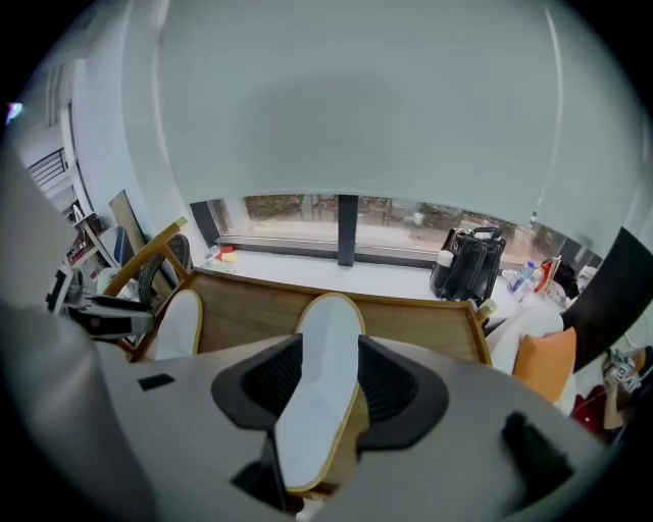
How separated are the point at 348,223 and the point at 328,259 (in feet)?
0.845

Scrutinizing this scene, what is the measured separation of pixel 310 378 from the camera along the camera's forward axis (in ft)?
0.570

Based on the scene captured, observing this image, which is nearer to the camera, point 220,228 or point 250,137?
point 250,137

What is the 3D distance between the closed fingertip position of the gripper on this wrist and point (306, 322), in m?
0.136

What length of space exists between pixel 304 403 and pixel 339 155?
588 mm

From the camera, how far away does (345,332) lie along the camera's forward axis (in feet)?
0.704

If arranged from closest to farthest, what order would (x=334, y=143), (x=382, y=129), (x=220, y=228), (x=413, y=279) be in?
(x=382, y=129) < (x=334, y=143) < (x=413, y=279) < (x=220, y=228)

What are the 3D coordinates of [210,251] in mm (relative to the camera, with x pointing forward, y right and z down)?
(890, -804, -65)

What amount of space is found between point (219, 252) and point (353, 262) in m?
0.845

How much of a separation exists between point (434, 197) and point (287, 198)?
740mm

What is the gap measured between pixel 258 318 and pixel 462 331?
1.176 feet

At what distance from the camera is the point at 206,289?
0.989 feet

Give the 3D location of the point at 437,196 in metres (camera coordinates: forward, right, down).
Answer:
(0.439, 0.366, -0.220)

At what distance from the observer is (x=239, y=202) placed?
94.1 cm

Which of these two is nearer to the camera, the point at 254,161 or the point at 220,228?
the point at 254,161

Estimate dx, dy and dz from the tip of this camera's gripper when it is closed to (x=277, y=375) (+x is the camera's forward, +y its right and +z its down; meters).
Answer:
(-0.030, -0.024, 0.015)

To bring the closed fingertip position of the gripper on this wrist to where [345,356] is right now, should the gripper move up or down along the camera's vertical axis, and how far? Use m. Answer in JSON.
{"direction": "down", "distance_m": 0.079}

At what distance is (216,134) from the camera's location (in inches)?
16.51

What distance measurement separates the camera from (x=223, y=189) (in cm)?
57.2

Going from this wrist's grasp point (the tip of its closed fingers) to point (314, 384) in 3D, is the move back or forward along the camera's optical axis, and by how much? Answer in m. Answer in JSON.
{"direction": "forward", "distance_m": 0.062}

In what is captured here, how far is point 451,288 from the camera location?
54.9cm

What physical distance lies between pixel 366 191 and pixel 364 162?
3.70 inches

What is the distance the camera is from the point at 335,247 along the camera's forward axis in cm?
81.7

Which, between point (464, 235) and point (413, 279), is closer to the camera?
point (464, 235)

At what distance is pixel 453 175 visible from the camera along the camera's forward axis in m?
0.382

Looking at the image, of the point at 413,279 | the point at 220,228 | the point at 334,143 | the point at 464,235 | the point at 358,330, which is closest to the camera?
the point at 358,330

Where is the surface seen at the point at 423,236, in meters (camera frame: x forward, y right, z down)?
(0.843, 0.572, -0.151)
